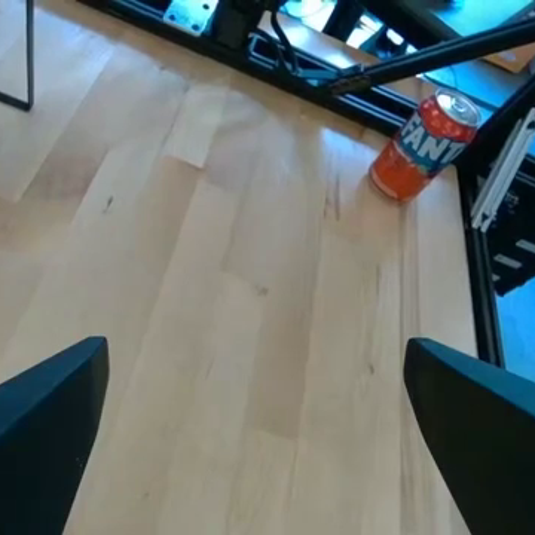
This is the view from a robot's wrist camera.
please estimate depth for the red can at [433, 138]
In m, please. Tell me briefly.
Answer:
The red can at [433, 138] appears at a camera distance of 0.494 metres.
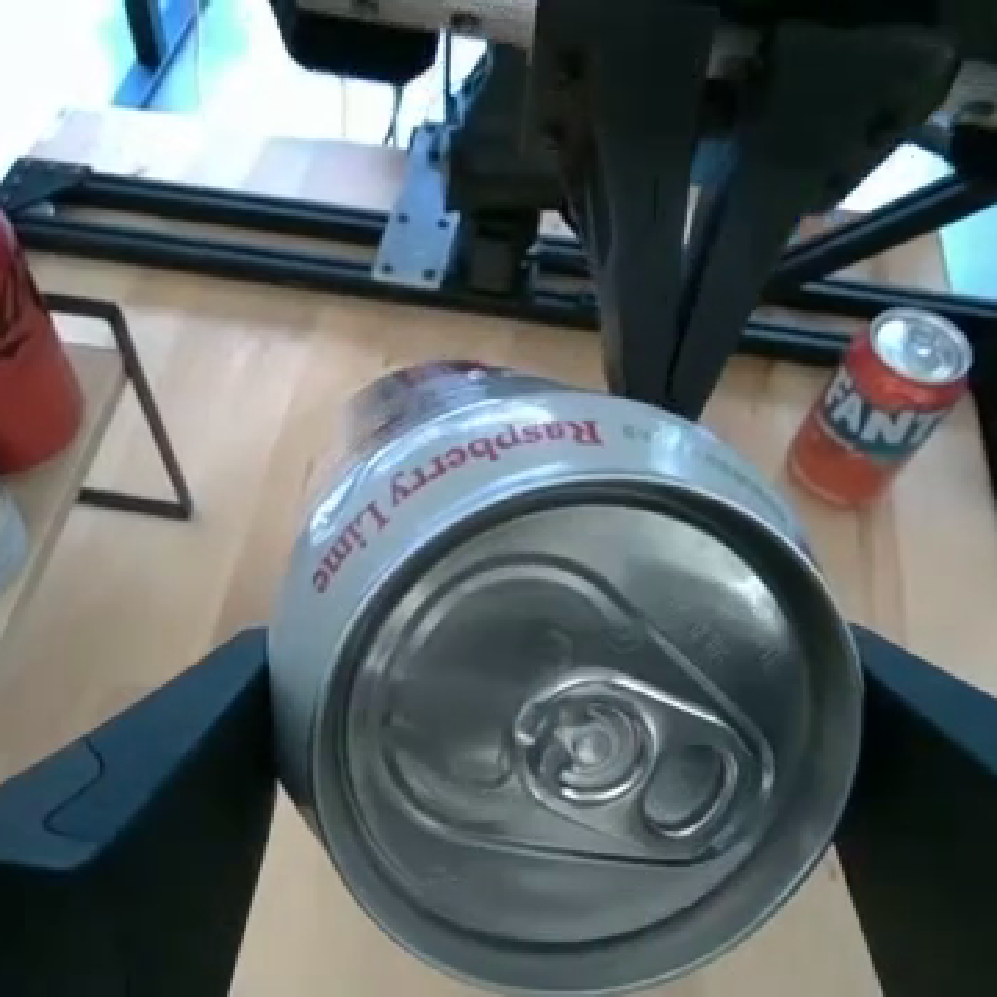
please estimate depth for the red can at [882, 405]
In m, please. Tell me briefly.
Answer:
The red can at [882, 405] appears at a camera distance of 0.493 metres.
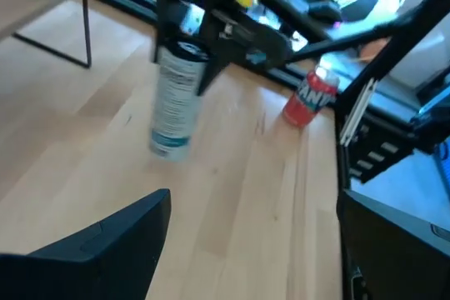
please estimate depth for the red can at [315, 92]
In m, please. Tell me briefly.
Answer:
The red can at [315, 92] appears at a camera distance of 0.503 metres.
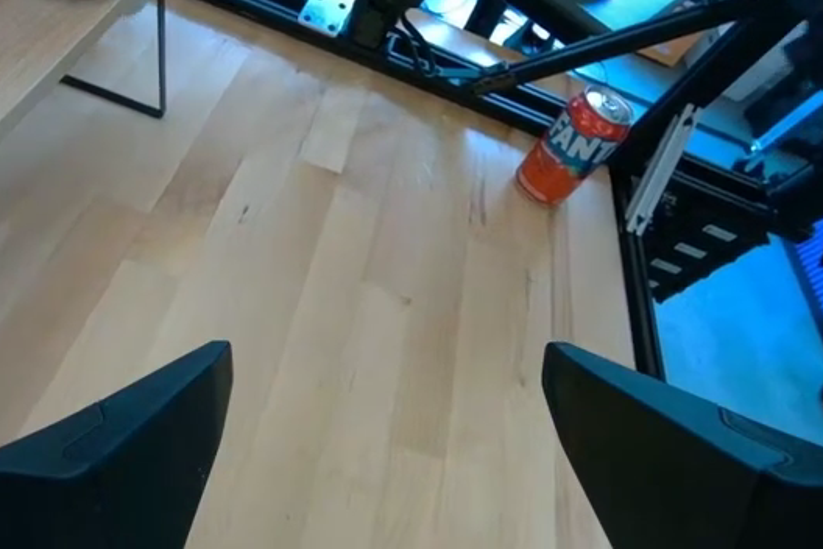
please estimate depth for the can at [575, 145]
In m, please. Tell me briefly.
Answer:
The can at [575, 145] appears at a camera distance of 0.500 metres.
